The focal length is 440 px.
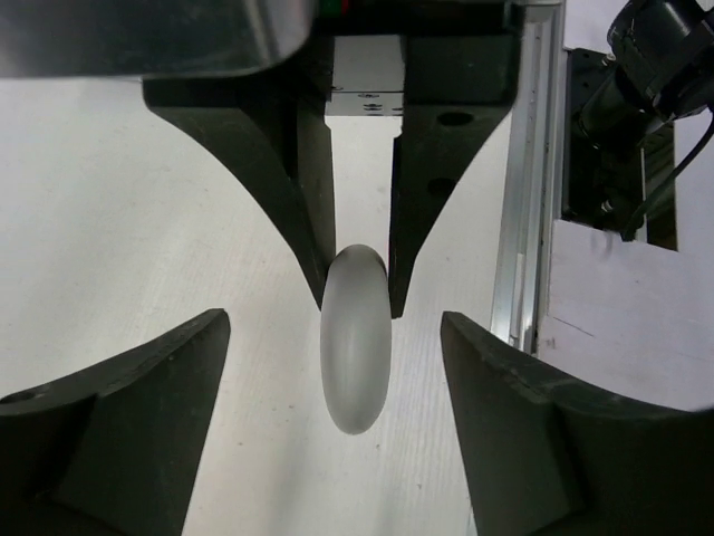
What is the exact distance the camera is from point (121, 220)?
344 mm

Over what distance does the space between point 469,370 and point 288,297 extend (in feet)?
0.766

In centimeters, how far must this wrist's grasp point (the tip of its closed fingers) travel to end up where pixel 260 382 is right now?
18.1

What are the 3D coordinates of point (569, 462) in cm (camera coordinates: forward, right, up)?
(6.1, 3.1, -2.7)

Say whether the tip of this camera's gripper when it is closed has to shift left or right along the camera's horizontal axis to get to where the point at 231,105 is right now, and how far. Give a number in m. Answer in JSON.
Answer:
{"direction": "left", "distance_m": 0.018}

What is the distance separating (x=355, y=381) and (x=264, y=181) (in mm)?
62

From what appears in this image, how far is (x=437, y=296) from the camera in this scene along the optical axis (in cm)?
34.6

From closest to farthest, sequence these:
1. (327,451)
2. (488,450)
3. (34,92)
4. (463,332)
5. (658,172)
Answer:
(488,450)
(463,332)
(327,451)
(34,92)
(658,172)

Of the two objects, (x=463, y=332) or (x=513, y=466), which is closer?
(x=513, y=466)

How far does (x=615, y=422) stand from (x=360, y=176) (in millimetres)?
342

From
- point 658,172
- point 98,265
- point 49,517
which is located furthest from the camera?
point 658,172

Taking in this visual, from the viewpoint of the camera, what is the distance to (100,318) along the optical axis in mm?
315

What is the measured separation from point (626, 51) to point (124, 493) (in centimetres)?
39.9

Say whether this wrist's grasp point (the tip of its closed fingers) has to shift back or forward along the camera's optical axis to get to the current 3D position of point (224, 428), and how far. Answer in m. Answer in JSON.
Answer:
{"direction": "forward", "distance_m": 0.148}

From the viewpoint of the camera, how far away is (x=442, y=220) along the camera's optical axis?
0.371 m

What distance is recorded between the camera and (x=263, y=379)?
1.020 feet

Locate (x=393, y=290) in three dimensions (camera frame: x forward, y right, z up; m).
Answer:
(0.167, 0.017, -0.007)

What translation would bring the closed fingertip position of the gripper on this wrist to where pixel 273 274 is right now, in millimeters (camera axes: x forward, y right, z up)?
(190, -53, 15)

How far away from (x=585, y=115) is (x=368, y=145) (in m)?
0.202

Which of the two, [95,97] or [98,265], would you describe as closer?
[98,265]

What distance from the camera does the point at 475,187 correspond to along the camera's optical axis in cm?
38.7

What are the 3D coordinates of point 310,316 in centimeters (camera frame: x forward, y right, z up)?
(33.1, -2.9, -3.3)

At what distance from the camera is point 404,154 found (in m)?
0.106

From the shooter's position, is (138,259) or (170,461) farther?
(138,259)

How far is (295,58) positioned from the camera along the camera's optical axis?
9.8 centimetres

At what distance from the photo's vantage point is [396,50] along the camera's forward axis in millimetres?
89

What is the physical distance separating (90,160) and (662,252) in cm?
49.5
